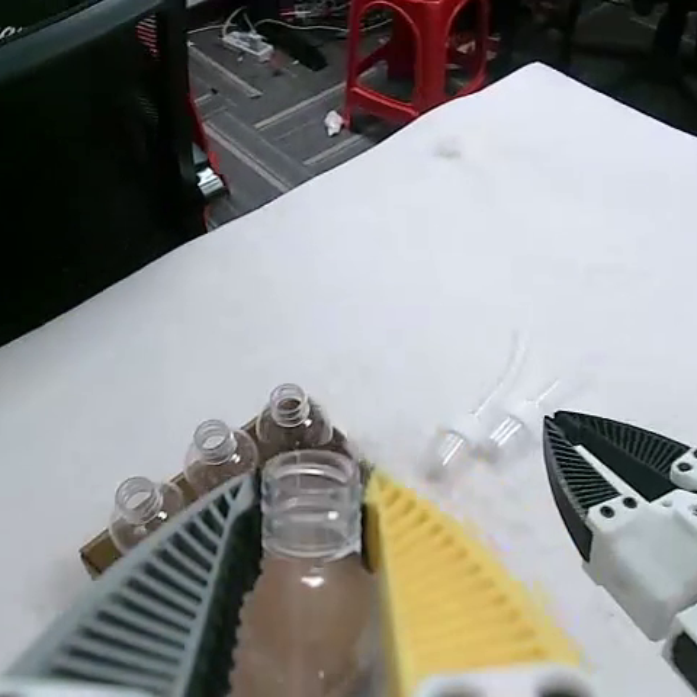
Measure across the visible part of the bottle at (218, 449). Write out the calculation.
Physical span ≈ 3.9 cm
Opposite edges: (184, 468), (247, 435)
Span in pixels = √((247 − 184)² + (468 − 435)²) = 71 px
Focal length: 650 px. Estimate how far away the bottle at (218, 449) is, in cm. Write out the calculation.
Distance from the camera = focal length × physical span ÷ span in pixels = 650 × 3.9 ÷ 71 = 35.7 cm
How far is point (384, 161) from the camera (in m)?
0.641
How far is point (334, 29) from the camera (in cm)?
208.3
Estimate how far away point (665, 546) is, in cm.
23.8
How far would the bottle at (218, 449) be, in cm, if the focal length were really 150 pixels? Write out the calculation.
Distance from the camera = focal length × physical span ÷ span in pixels = 150 × 3.9 ÷ 71 = 8.2 cm
